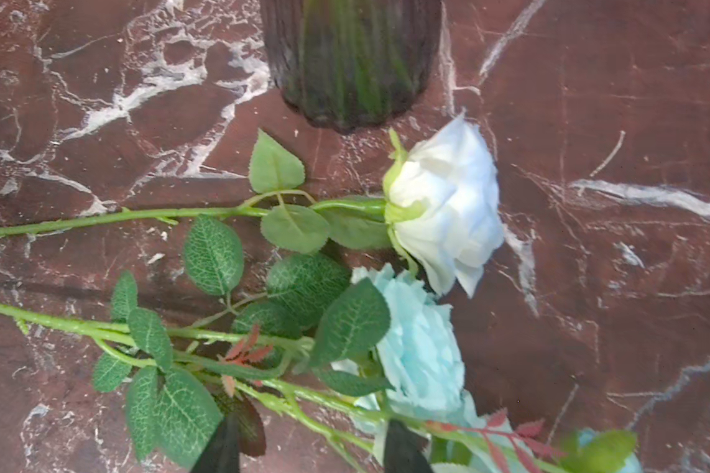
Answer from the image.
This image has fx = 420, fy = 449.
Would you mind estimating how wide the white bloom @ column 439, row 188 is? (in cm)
5.0cm
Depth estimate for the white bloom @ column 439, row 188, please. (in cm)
18.5cm
